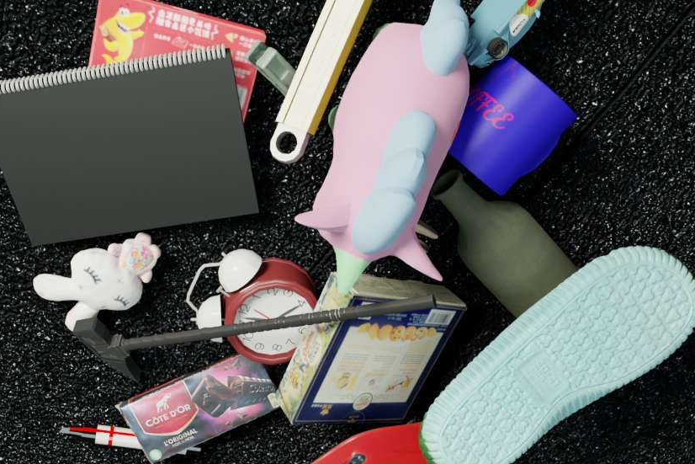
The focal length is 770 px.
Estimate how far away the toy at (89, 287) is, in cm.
70.6
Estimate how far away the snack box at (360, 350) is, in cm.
72.7
